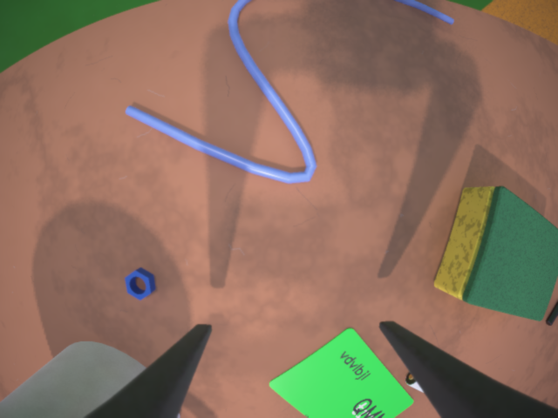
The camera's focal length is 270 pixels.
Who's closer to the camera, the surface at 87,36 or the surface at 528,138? surface at 87,36
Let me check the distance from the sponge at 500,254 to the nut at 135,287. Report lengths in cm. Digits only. 17.6
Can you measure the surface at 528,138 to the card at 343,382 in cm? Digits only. 20.6
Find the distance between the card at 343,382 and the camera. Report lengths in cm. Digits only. 12.5
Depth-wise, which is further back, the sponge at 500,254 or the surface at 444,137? surface at 444,137
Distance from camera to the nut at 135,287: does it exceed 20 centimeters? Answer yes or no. no
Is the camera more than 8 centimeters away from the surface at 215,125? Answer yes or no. yes
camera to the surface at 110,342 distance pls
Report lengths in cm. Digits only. 11.6
